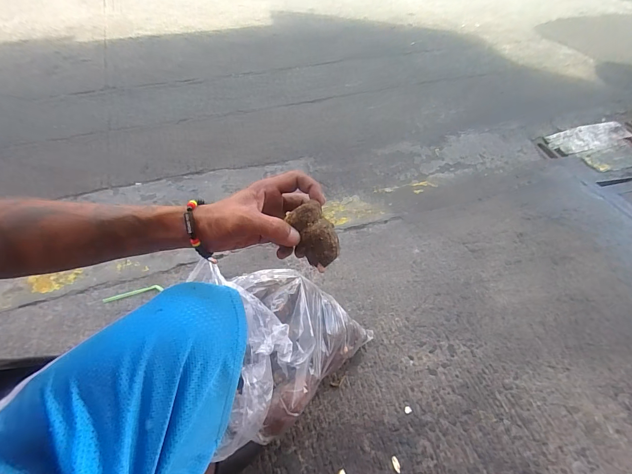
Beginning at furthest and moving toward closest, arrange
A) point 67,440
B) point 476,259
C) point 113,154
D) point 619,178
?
point 113,154, point 619,178, point 476,259, point 67,440

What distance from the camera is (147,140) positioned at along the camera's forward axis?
63.95 inches

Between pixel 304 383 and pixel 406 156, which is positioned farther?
pixel 406 156

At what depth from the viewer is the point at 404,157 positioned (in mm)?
1574

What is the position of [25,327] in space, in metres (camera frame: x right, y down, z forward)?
(-0.683, 0.212, 0.794)

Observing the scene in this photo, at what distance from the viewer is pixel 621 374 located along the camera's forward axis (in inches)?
30.03

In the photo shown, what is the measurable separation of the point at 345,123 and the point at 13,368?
1.602 metres

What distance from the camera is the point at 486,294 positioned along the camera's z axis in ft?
2.928

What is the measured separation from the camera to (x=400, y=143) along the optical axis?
5.339 ft

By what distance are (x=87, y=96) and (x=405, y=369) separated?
226.2 centimetres

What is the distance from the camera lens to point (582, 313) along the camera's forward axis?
85.9 centimetres

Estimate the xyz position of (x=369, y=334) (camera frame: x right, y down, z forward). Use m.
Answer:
(0.124, 0.226, 0.785)

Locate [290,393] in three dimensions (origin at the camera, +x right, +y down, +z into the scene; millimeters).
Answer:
(-42, 265, 573)

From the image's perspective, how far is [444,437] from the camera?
669 mm

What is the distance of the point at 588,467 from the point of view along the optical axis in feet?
2.108

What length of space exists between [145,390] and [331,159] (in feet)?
4.573

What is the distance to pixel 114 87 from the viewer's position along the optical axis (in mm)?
1963

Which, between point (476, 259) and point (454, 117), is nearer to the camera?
point (476, 259)

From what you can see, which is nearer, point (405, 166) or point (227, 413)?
point (227, 413)

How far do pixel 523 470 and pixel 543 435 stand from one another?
0.281ft

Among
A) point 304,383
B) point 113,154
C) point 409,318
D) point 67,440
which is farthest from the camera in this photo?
point 113,154

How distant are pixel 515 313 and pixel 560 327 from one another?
0.103 m

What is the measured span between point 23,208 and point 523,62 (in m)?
2.756
